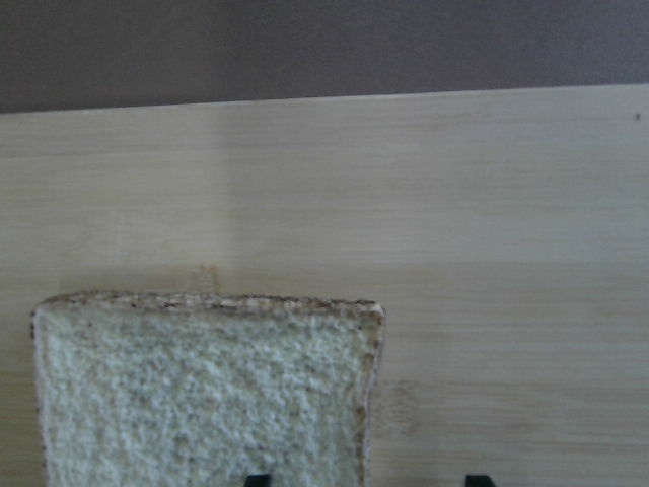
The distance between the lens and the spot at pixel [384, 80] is 16.1 centimeters.
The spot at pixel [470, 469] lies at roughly 15.4 centimeters from the camera.
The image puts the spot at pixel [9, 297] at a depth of 16.5 centimeters.
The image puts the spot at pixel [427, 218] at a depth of 15.2 centimeters.
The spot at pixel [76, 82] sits 17.3 centimeters from the camera.
